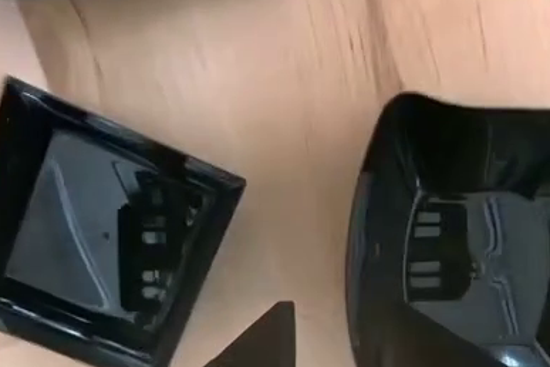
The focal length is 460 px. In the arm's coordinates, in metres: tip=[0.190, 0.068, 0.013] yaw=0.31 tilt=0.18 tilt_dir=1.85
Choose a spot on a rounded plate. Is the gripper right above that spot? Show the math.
Rounded plate: pixel (509, 252)
Spot straight below the gripper: (339, 307)
Offset right in the image ~ 0.046 m
Offset up in the image ~ 0.014 m
Image right, in the arm's axes = (cos(yaw), sin(yaw)) = (cos(0.31), sin(0.31)) = (0.952, 0.305)
Image up, in the arm's axes = (-sin(yaw), cos(yaw)) = (-0.305, 0.952)
Move = offset right * image right + offset up * image up = 0.046 * (0.952, 0.305) + 0.014 * (-0.305, 0.952) = (0.040, 0.027) m
Target = tip + move = (0.190, 0.068) + (0.040, 0.027) = (0.230, 0.095) m
Length of the move = sqrt(0.040**2 + 0.027**2) = 0.048 m
Lined up (within 0.02 m)? 0.048 >= 0.02, so no
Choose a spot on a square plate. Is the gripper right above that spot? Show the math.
Square plate: pixel (91, 252)
Spot straight below the gripper: (339, 307)
Offset right in the image ~ -0.066 m
Offset up in the image ~ 0.013 m
Image right, in the arm's axes = (cos(yaw), sin(yaw)) = (cos(0.31), sin(0.31)) = (0.952, 0.305)
Image up, in the arm's axes = (-sin(yaw), cos(yaw)) = (-0.305, 0.952)
Move = offset right * image right + offset up * image up = -0.066 * (0.952, 0.305) + 0.013 * (-0.305, 0.952) = (-0.067, -0.008) m
Target = tip + move = (0.190, 0.068) + (-0.067, -0.008) = (0.123, 0.060) m
Length of the move = sqrt((-0.067)**2 + (-0.008)**2) = 0.067 m
Lined up (within 0.02 m)? 0.067 >= 0.02, so no
